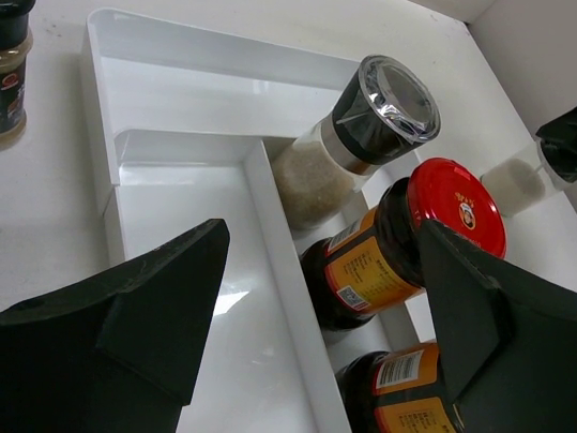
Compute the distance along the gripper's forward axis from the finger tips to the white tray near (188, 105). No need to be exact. Close to 0.17 m.
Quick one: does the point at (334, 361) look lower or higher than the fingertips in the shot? In the shot, the point at (334, 361) appears lower than the fingertips.
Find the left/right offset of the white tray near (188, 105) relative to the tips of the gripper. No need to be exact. Around 0.11 m left.
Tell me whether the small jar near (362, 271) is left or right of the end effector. Pretty sure it's right.
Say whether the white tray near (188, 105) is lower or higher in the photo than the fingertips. In the photo, the white tray near (188, 105) appears higher than the fingertips.
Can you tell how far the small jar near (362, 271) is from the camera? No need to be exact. 0.24 m from the camera.
